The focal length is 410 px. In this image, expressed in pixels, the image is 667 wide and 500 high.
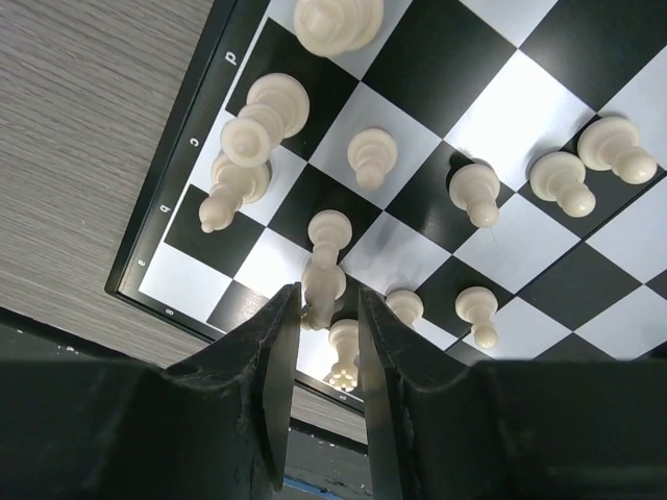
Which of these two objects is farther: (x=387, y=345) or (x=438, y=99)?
(x=438, y=99)

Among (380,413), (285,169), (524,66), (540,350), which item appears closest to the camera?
(380,413)

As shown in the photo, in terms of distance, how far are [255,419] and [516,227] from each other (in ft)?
0.368

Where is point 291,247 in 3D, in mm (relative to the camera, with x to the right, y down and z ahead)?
(-17, -1, 158)

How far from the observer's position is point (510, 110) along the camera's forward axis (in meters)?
0.121

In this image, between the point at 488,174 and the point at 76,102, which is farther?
the point at 76,102

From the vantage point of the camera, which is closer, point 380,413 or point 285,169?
point 380,413

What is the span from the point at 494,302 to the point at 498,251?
0.069 feet

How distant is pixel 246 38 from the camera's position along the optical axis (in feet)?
0.388

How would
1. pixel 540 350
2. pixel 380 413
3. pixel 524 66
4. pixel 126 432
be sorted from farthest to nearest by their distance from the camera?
pixel 540 350, pixel 524 66, pixel 380 413, pixel 126 432

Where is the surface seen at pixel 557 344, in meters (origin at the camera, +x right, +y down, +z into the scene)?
(0.094, 0.040, 0.171)

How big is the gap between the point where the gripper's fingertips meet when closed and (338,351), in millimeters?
32

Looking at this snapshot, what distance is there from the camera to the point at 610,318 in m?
0.160

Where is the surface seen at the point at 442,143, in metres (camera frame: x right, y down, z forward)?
(0.034, -0.034, 0.129)

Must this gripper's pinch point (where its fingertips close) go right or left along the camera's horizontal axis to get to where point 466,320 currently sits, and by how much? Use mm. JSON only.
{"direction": "right", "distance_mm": 54}

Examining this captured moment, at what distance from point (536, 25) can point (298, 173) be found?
8.1 centimetres

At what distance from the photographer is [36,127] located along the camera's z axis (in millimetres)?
160

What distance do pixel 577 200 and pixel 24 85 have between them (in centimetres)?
19.3

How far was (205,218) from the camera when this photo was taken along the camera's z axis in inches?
4.54

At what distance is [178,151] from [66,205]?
3.03 inches

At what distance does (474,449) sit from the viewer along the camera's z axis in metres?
0.037

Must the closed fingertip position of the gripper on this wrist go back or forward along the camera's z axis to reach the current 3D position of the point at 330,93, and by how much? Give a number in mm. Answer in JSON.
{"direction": "back", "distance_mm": 25}

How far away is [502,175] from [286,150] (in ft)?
0.235

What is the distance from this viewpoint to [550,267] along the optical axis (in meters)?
0.150

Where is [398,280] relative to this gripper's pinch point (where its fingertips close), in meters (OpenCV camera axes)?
(0.028, -0.006, 0.012)

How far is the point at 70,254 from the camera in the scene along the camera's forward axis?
195 mm

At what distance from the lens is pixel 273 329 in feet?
0.330
